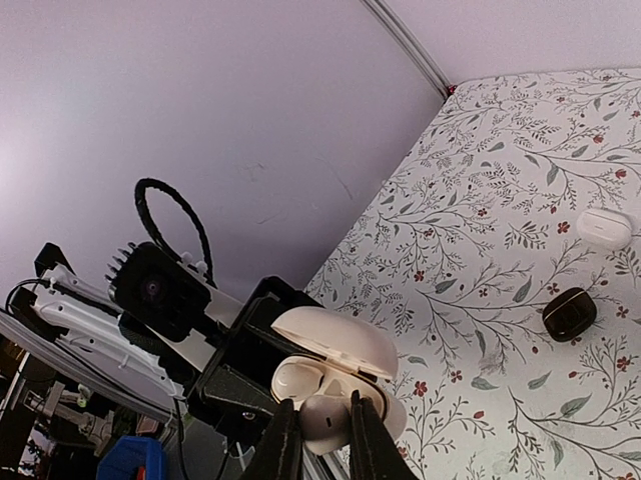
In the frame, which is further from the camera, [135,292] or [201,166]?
[201,166]

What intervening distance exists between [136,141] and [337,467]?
2.004 feet

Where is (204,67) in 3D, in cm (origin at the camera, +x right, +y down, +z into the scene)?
(-21.8, -31.9, 55.8)

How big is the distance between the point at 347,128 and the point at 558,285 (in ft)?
1.738

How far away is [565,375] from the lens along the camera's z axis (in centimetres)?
24.1

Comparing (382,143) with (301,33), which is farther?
(382,143)

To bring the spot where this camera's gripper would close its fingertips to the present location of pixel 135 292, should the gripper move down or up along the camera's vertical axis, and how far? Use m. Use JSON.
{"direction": "up", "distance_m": 0.026}

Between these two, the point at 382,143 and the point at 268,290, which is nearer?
the point at 268,290

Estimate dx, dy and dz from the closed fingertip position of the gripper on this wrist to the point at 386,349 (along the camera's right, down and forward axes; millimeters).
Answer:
(19, -18, 9)

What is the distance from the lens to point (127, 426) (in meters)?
0.960

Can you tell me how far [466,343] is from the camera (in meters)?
0.346

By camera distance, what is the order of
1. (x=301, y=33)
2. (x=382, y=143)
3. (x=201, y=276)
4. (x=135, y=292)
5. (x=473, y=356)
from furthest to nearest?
1. (x=382, y=143)
2. (x=301, y=33)
3. (x=473, y=356)
4. (x=201, y=276)
5. (x=135, y=292)

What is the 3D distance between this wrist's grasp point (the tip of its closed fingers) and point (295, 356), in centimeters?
3.1

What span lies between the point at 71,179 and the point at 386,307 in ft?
1.946

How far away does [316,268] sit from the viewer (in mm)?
752

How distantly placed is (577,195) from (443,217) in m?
0.208

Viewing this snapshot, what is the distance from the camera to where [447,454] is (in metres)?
0.278

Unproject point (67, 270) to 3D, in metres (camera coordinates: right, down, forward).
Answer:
(-0.285, 0.036, 0.309)

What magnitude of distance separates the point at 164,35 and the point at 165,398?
0.768 metres

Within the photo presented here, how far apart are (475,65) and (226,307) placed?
70.9 centimetres

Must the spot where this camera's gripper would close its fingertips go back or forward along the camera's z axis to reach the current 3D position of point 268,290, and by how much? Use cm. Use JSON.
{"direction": "forward", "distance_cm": 12.0}

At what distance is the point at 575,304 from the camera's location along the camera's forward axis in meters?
0.253

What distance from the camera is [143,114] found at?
1.763ft

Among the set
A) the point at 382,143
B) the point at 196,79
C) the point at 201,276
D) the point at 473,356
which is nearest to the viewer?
the point at 201,276

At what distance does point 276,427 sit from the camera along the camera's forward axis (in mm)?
73

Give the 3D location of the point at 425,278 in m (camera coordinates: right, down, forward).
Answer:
(0.142, 0.055, 0.453)

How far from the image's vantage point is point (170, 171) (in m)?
0.585
